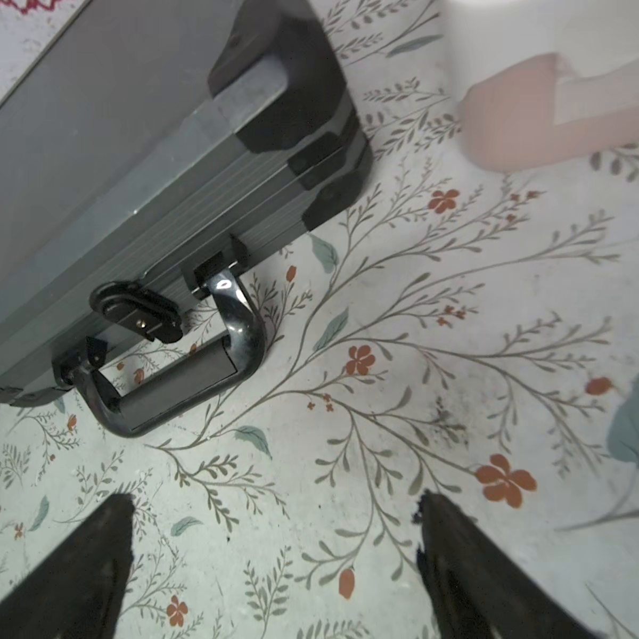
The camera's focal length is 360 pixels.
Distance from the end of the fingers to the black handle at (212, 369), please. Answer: 0.122 m.
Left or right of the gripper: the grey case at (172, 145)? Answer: Left, as far as I can tell.
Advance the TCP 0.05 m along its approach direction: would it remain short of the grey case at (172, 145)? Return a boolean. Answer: True
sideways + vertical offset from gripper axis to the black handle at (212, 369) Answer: You'd move 0.039 m to the left and 0.033 m down.
